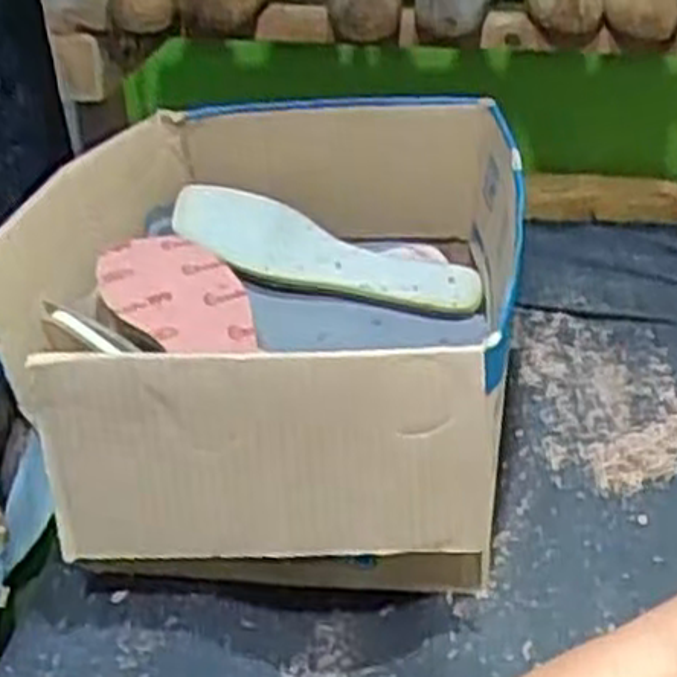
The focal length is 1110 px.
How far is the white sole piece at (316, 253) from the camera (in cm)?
83.9
